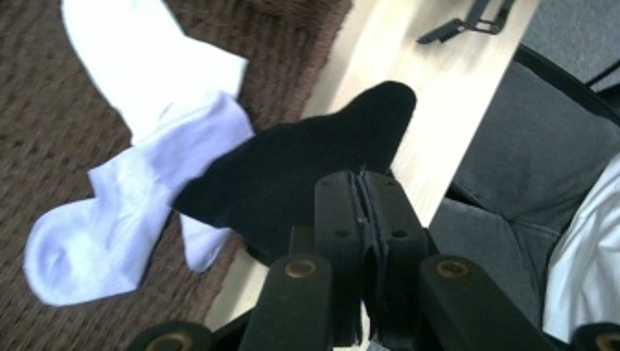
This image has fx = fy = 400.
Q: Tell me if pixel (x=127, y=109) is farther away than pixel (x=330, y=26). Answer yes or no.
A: Yes.
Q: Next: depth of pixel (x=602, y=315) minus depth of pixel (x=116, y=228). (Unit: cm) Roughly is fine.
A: Roughly 9 centimeters.
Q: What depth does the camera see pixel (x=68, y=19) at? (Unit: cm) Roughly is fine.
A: Roughly 32 centimeters.
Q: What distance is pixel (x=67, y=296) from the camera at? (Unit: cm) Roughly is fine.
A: Roughly 32 centimeters.
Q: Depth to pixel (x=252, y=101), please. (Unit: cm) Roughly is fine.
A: Roughly 35 centimeters.
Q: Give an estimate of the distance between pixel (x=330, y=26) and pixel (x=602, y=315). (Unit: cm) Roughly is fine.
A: Roughly 42 centimeters.
